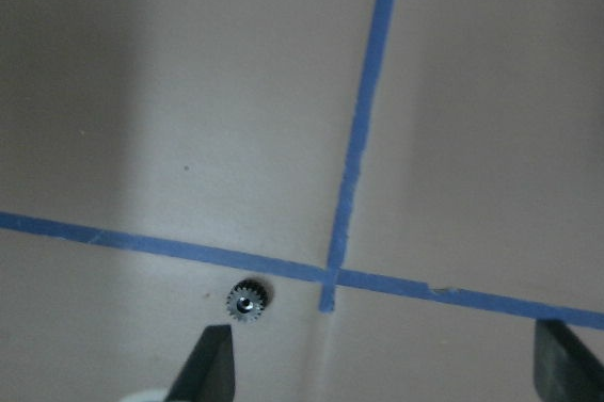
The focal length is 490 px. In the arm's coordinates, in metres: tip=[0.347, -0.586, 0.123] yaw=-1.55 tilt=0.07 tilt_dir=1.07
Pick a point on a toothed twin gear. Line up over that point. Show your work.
Toothed twin gear: pixel (248, 299)
Going straight down, the gripper lands at: (378, 246)
Gap right in the image ≈ -0.075 m
Gap up in the image ≈ -0.028 m
Image right, in the arm's axes = (cos(yaw), sin(yaw)) = (cos(-1.55), sin(-1.55)) = (0.021, -1.000)
Image up, in the arm's axes = (-sin(yaw), cos(yaw)) = (1.000, 0.021)
Move = gap right × image right + gap up × image up = -0.075 × (0.021, -1.000) + (-0.028) × (1.000, 0.021) = (-0.030, 0.074) m
New position = tip + move = (0.347, -0.586) + (-0.030, 0.074) = (0.317, -0.512) m
Length of the move = √((-0.030)² + 0.074²) = 0.080 m
Already lined up (within 0.02 m)? 0.080 ≥ 0.02, so no
